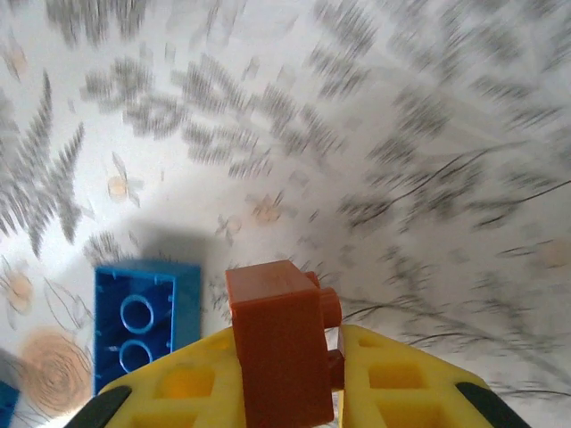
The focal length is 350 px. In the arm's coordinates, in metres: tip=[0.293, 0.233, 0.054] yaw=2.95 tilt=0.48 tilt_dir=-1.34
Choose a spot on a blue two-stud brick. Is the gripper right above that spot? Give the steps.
Blue two-stud brick: at (143, 325)
Going straight down, the gripper lands at: (292, 346)
Gap right in the picture ≈ -0.057 m
Gap up in the picture ≈ -0.003 m
Picture right, in the arm's axes = (cos(yaw), sin(yaw)) = (cos(2.95), sin(2.95)) = (-0.982, 0.190)
Picture up, in the arm's axes = (-sin(yaw), cos(yaw)) = (-0.190, -0.982)
Move = gap right × picture right + gap up × picture up = -0.057 × (-0.982, 0.190) + (-0.003) × (-0.190, -0.982) = (0.057, -0.008) m
New position = tip + move = (0.293, 0.233) + (0.057, -0.008) = (0.350, 0.225) m
Distance to move = √(0.057² + (-0.008)²) = 0.058 m
Lined up (within 0.02 m)? 0.058 ≥ 0.02, so no
